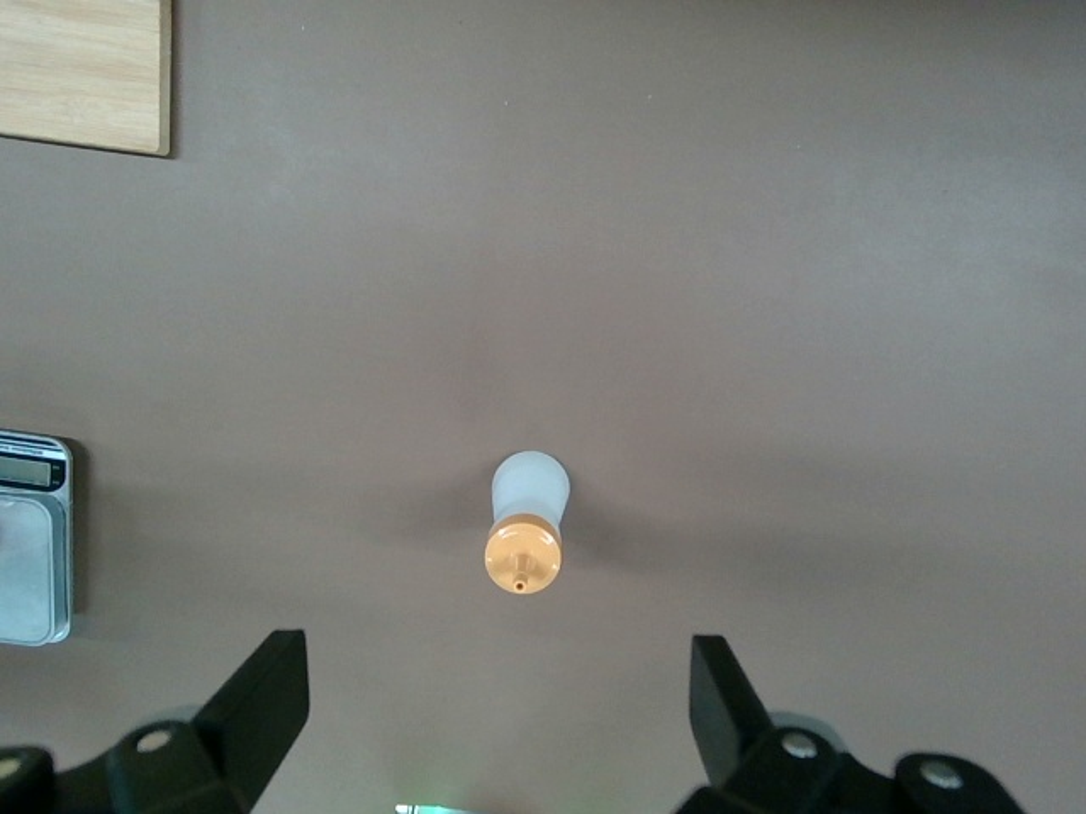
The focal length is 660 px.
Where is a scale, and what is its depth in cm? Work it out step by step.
Position in the image: (36, 462)
Edge pixels: (36, 436), (36, 645)
Size in the image = 645 - 436 = 209 px
Physical size: about 19.7 cm
Depth = focal length * physical size / size in the image = 660 * 19.7 / 209 = 62.2 cm
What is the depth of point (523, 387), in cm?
58.9
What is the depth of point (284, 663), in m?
0.138
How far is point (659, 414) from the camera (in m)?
0.593
